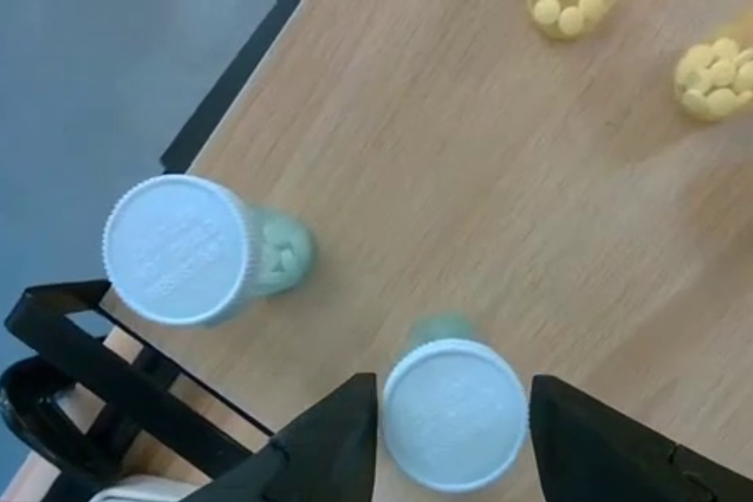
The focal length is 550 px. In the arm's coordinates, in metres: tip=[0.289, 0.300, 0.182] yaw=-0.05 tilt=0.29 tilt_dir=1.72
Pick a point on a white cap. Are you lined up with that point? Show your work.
White cap: at (453, 408)
Where the gripper would land: (464, 401)
Offset right in the picture ~ -0.002 m
Offset up in the picture ~ 0.004 m
Picture right, in the arm's axes = (cos(yaw), sin(yaw)) = (cos(-0.05), sin(-0.05)) = (0.999, -0.050)
Picture up, in the arm's axes = (-sin(yaw), cos(yaw)) = (0.050, 0.999)
Move = offset right * picture right + offset up * picture up = -0.002 * (0.999, -0.050) + 0.004 * (0.050, 0.999) = (-0.002, 0.004) m
Goal = tip + move = (0.289, 0.300) + (-0.002, 0.004) = (0.287, 0.304) m
Length of the move = sqrt((-0.002)**2 + 0.004**2) = 0.004 m
Lined up (within 0.02 m)? 0.004 < 0.02, so yes
